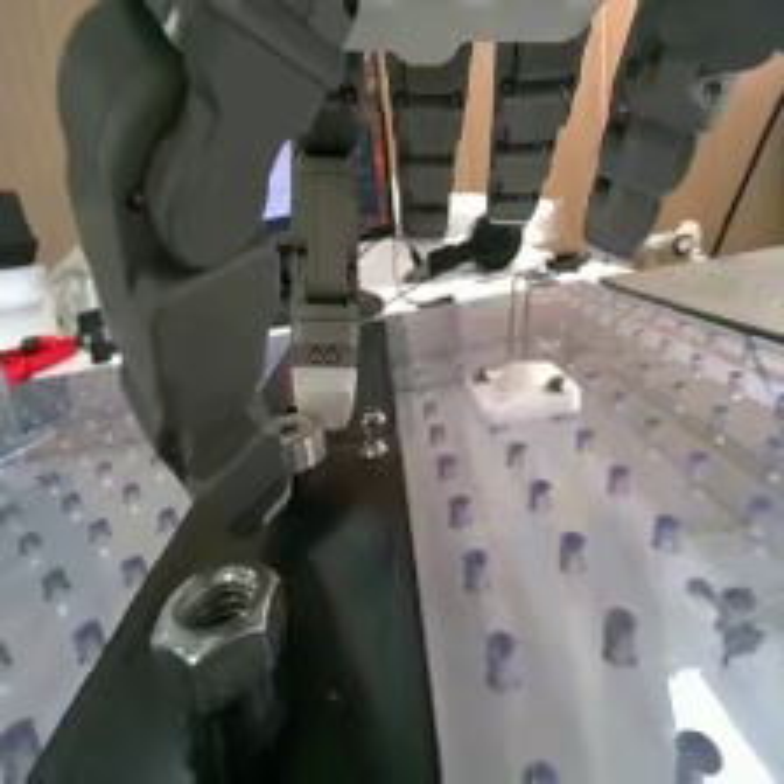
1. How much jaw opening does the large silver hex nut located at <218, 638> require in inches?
Looks like 0.8 inches.
